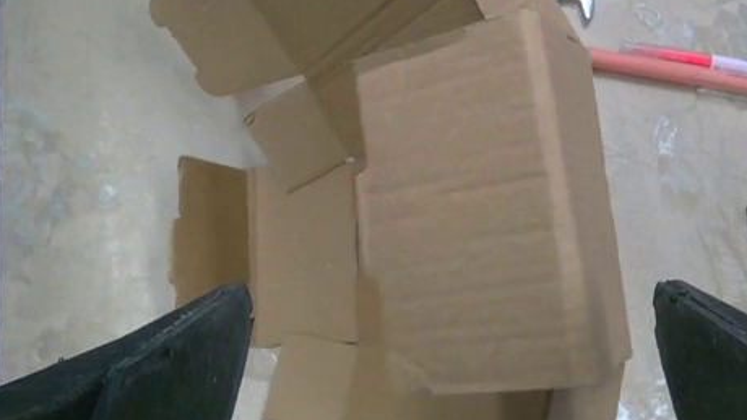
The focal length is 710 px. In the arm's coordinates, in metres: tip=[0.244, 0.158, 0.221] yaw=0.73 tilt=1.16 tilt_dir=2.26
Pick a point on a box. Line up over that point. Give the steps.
Box: at (413, 234)
Where the gripper would land: (446, 289)
Gap right in the image ≈ -0.008 m
Gap up in the image ≈ 0.015 m
Image right, in the arm's axes = (cos(yaw), sin(yaw)) = (cos(0.73), sin(0.73)) = (0.745, 0.667)
Image up, in the arm's axes = (-sin(yaw), cos(yaw)) = (-0.667, 0.745)
Move = gap right × image right + gap up × image up = -0.008 × (0.745, 0.667) + 0.015 × (-0.667, 0.745) = (-0.016, 0.006) m
New position = tip + move = (0.244, 0.158) + (-0.016, 0.006) = (0.228, 0.164) m
Distance to move = √((-0.016)² + 0.006²) = 0.017 m
Lined up before the move (within 0.02 m)? 0.017 < 0.02, so yes
